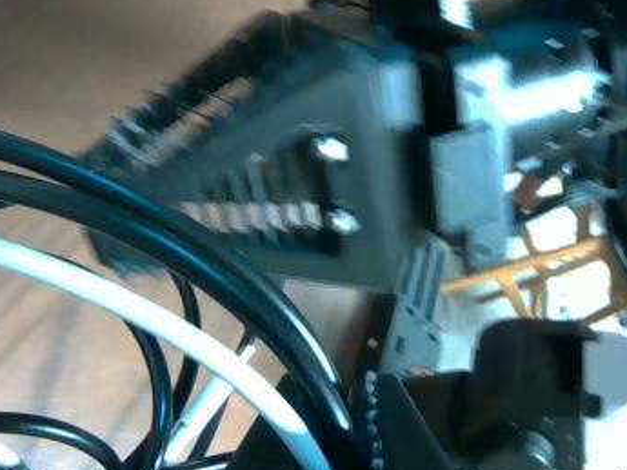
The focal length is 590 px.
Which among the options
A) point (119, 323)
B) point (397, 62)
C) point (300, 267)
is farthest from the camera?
point (119, 323)

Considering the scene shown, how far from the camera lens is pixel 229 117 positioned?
0.145 metres

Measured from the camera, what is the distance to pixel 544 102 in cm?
17.0

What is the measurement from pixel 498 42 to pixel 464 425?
0.839 feet

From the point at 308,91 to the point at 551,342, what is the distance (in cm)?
27.6

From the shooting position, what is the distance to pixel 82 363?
0.976 feet

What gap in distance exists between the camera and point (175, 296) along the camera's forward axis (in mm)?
343

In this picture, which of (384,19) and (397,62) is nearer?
(397,62)

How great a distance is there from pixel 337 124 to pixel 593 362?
10.52 inches

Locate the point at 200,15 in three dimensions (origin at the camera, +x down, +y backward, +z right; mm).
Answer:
(-162, -428, -82)

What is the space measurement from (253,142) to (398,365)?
1.165 ft

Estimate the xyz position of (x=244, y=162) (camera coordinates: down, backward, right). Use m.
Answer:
(-0.018, -0.143, -0.017)

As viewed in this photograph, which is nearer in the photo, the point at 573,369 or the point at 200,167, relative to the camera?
the point at 200,167

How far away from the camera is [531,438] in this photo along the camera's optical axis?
324 mm

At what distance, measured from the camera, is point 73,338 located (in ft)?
0.975

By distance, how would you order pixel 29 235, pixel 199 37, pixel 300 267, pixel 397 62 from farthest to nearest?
pixel 199 37, pixel 29 235, pixel 300 267, pixel 397 62

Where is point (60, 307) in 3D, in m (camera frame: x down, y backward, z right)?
(0.035, -0.296, -0.123)

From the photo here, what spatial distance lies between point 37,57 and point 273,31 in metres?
0.200

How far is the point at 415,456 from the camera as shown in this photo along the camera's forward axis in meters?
0.070

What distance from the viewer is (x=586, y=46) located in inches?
6.78

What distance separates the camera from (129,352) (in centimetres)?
31.8

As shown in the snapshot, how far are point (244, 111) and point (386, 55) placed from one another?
37 mm

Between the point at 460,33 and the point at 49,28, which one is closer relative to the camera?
the point at 460,33
